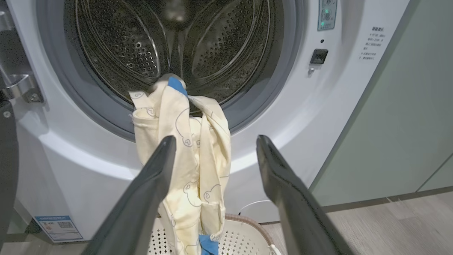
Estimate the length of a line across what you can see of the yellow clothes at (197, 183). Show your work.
Real span ≈ 31.7 cm
Edges: (162, 76), (218, 244)
Span in pixels = √((218 − 162)² + (244 − 76)²) = 177 px
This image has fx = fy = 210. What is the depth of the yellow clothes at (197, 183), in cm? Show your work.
Distance = focal length × real span / span in pixels = 210 × 31.7 / 177 = 37.6 cm
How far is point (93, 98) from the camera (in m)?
0.32
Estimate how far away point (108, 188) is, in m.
0.39
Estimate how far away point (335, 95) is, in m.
0.33
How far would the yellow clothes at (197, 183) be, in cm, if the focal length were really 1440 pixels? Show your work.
Distance = focal length × real span / span in pixels = 1440 × 31.7 / 177 = 257.9 cm
